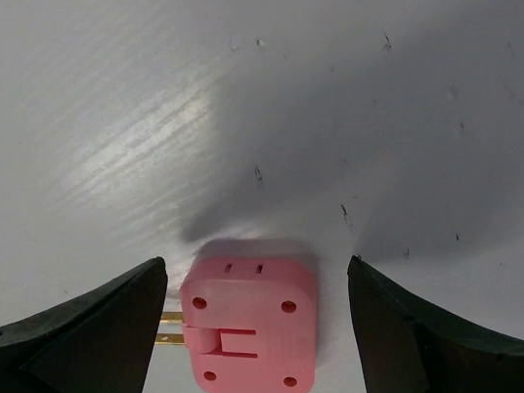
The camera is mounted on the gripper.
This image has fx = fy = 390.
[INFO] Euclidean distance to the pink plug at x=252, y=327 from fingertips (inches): 1
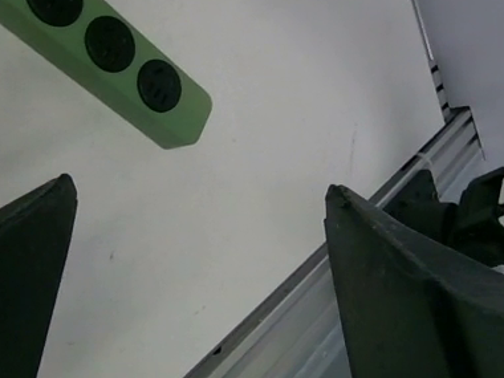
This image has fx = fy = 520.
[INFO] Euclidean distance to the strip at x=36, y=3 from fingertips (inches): 8
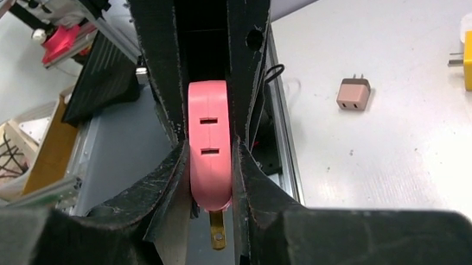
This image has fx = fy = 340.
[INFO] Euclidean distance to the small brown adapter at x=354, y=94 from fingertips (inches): 17
